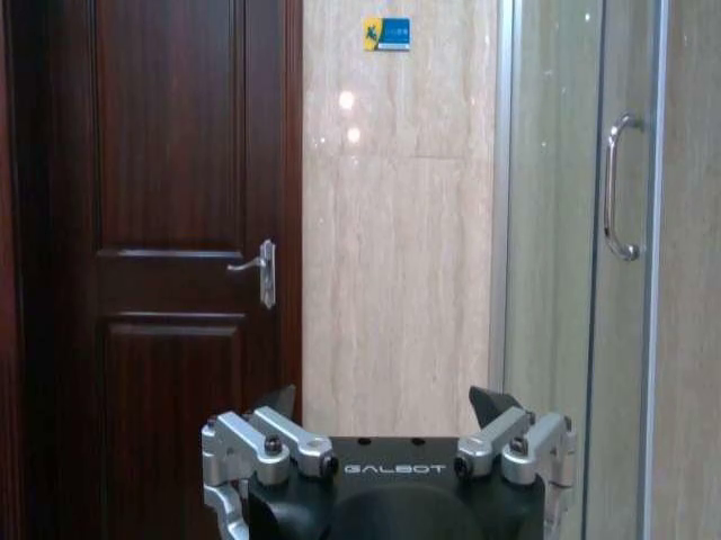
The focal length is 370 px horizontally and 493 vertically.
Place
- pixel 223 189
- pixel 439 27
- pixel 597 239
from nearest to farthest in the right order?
pixel 597 239
pixel 439 27
pixel 223 189

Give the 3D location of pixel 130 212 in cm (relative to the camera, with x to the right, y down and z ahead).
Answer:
(-68.0, -13.7, 106.8)

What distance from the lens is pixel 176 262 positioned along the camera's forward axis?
107.2 centimetres

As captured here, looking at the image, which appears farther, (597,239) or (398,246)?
(398,246)

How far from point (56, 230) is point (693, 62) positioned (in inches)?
57.01

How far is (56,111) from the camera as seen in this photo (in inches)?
41.28

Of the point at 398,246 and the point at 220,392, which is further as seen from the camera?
the point at 220,392

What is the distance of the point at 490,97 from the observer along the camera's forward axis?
0.943 metres

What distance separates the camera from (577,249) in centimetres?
62.9

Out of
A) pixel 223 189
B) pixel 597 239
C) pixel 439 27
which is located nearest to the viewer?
pixel 597 239

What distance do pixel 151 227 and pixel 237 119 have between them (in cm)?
34.6

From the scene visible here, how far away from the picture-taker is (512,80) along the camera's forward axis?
0.909 metres

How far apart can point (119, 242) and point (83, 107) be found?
305 mm

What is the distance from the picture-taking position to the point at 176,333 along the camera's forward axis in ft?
3.545

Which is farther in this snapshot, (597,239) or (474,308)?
(474,308)

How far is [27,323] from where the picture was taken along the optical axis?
0.995m

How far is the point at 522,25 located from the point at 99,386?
4.547 feet

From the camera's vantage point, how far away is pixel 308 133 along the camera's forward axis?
953mm

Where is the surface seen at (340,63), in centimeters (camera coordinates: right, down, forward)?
(-5.8, -40.9, 94.8)

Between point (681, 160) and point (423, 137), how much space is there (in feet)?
1.848

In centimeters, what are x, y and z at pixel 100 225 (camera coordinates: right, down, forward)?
(-76.8, -10.8, 106.9)

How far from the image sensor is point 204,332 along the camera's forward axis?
1079mm

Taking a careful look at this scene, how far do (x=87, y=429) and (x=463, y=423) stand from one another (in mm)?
1104
